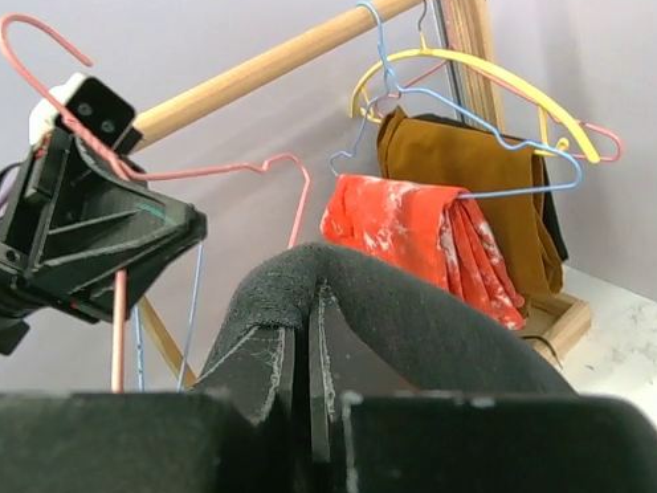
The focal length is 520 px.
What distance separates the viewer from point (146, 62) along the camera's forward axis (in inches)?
25.71

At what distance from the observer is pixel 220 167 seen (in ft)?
2.351

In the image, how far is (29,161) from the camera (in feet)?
0.900

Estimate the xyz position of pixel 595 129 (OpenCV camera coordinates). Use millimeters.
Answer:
(370, -163, 720)

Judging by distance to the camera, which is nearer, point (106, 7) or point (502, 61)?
point (106, 7)

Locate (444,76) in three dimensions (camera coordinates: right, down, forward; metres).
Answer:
(0.188, -0.276, 0.835)

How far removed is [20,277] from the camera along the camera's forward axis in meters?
0.242

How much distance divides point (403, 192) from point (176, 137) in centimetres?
32.0

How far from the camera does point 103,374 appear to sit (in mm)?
768

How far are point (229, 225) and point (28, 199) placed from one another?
0.530 m

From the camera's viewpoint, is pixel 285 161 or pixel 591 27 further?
pixel 285 161

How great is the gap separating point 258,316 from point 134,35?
63.4 centimetres

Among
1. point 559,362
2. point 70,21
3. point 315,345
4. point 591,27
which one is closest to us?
point 315,345

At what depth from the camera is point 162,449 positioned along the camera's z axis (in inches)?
1.28

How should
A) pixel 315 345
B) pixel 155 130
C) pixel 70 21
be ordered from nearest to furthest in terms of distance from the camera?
pixel 315 345, pixel 155 130, pixel 70 21

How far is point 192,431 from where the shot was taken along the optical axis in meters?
0.033

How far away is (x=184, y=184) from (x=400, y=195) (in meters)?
0.310

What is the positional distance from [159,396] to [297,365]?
0.059 m

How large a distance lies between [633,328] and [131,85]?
2.660 feet

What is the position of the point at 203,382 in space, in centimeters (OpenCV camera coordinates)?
(-2.0, 2.1, 8.2)

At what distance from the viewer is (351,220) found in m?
0.726

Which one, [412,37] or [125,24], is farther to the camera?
[412,37]

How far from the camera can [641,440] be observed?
0.034m
